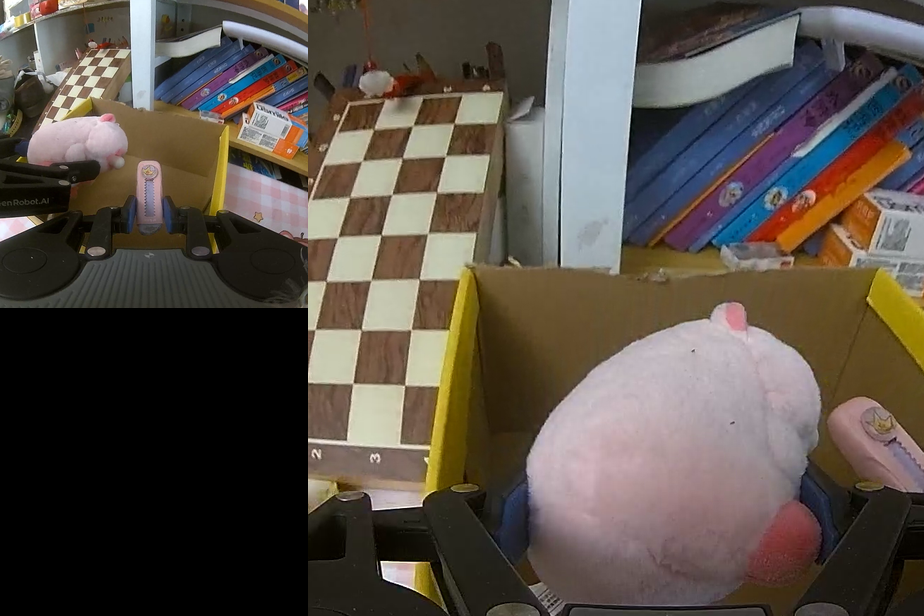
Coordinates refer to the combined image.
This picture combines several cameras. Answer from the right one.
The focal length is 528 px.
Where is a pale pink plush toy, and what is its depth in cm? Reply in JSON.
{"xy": [675, 469], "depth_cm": 10.6}
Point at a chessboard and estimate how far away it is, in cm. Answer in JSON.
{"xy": [378, 285], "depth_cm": 26.2}
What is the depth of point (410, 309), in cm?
26.0
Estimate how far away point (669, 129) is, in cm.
38.3
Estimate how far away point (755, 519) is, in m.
0.10
